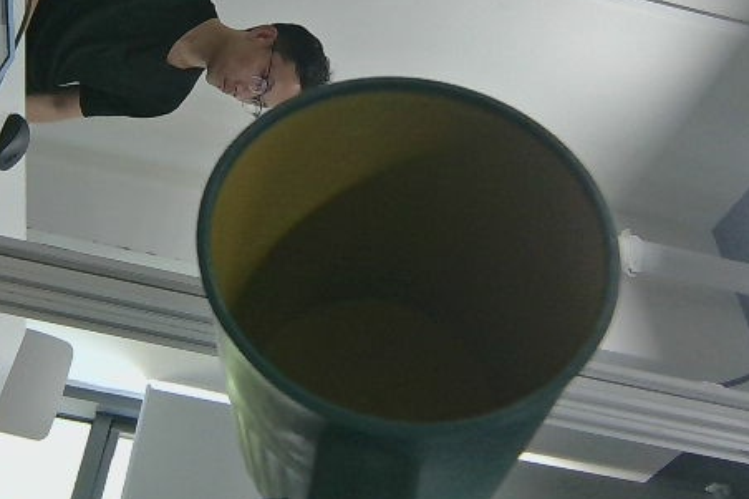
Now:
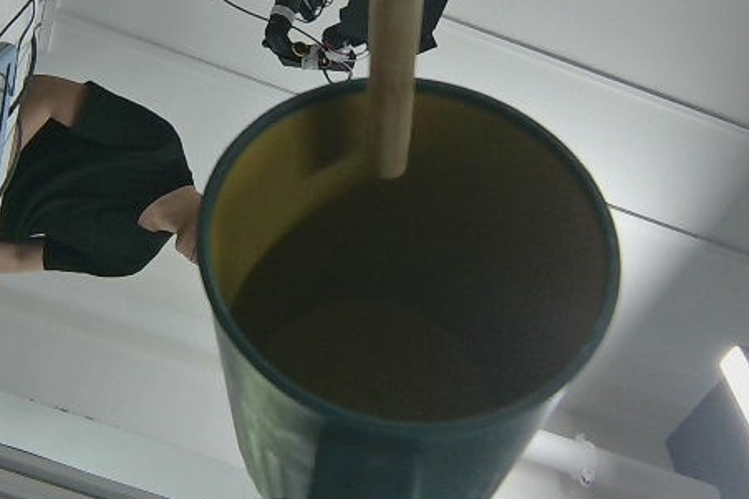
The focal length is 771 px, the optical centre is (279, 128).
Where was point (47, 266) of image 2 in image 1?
[86, 113]
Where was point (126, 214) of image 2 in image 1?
[154, 53]
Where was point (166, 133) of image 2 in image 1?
out of view
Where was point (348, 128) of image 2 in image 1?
moved
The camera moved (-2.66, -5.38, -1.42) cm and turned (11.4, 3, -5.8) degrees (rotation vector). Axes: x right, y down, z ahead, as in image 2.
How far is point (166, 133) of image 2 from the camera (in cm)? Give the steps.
Match in image 1: out of view, so can't triangulate
Depth ≈ 172.4 cm
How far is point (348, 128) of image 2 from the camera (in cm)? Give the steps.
Match in image 1: it moved, so can't triangulate
Depth ≈ 16.8 cm
